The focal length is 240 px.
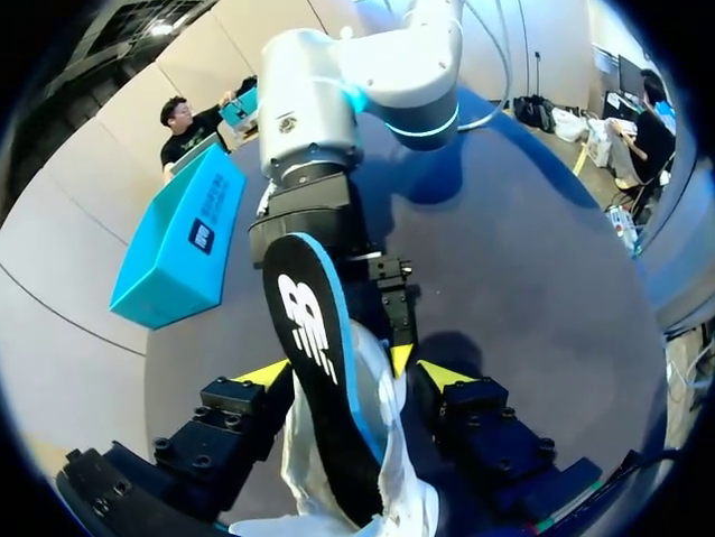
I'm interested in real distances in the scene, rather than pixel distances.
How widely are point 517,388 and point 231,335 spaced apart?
0.379 metres

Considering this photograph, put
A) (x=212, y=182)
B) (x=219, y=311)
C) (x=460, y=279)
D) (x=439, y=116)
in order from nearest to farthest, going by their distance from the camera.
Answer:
1. (x=439, y=116)
2. (x=460, y=279)
3. (x=219, y=311)
4. (x=212, y=182)

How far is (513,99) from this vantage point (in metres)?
1.318

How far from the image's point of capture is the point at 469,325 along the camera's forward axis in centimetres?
22.0

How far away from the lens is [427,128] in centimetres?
21.7

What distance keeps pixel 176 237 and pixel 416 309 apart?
365 mm

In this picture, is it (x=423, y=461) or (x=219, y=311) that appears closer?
(x=423, y=461)

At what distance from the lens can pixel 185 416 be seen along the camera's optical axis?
273 millimetres

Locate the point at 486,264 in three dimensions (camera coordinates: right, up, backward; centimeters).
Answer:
(14.8, 0.6, -24.3)

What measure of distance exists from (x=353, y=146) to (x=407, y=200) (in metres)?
0.166

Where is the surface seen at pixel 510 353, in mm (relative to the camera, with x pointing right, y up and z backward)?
(153, -84, -190)

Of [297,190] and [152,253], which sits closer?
[297,190]

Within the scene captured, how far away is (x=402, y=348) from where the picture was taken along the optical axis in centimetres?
18.5

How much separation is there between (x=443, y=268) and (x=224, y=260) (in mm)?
376

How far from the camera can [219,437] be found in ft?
0.164

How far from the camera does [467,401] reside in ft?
0.220

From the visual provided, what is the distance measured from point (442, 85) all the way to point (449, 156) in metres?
0.208

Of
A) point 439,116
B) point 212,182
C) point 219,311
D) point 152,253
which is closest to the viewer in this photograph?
point 439,116

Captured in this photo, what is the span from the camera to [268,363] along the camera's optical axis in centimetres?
27.4

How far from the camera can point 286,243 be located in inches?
4.26

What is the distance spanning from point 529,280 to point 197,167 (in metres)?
0.712

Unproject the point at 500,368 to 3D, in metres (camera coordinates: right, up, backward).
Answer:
(0.141, -0.097, -0.187)
